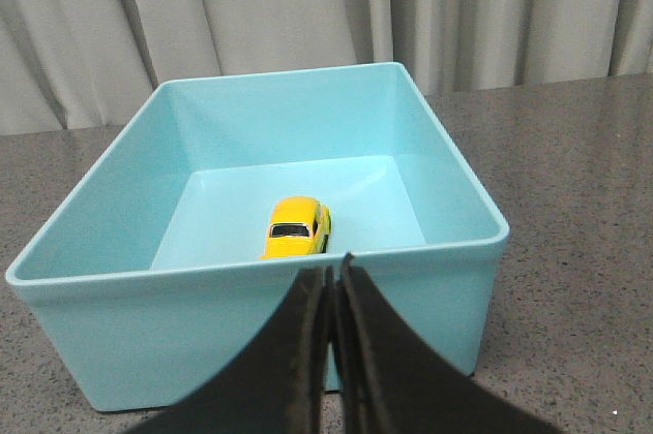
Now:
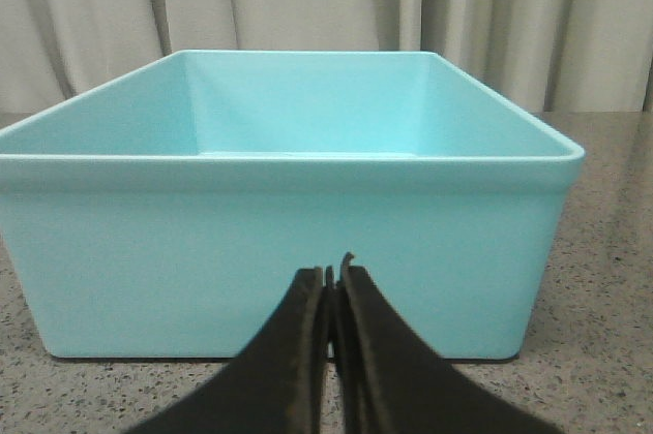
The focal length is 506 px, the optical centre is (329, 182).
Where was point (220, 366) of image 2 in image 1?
hidden
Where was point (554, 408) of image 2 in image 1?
hidden
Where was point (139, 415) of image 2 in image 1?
out of view
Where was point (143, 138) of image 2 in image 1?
[141, 186]
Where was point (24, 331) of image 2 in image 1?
[69, 387]
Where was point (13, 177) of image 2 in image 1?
[51, 295]
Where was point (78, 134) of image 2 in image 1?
[88, 213]
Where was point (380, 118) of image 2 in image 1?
[356, 125]
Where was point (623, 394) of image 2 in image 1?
[554, 402]
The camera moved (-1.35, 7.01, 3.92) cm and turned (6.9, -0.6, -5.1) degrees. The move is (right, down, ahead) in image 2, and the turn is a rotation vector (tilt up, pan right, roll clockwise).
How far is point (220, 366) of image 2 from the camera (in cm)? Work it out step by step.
Match in image 1: hidden, so can't triangulate
Estimated depth ~ 23.1 cm
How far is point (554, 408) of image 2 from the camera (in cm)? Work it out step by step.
Match in image 1: hidden, so can't triangulate
Estimated depth ~ 21.0 cm
